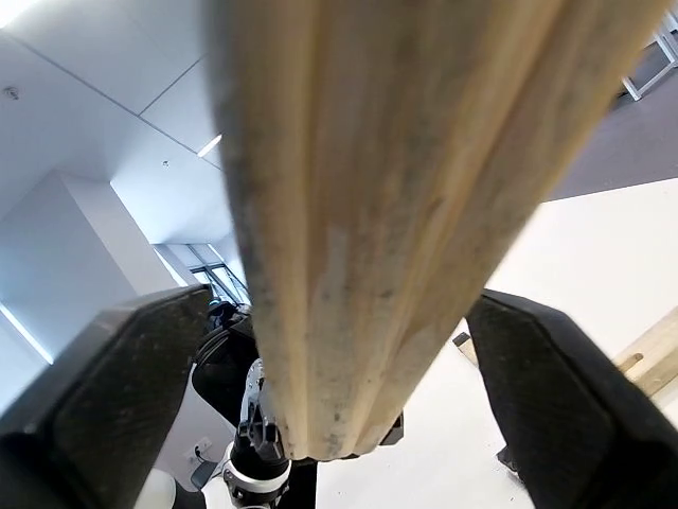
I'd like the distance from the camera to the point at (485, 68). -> 3.8 cm
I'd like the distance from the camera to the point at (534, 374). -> 6.3 cm
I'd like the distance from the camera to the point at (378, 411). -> 10.8 cm
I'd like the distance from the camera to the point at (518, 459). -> 7.3 cm
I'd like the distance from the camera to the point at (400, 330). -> 7.7 cm
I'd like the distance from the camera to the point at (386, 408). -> 10.7 cm
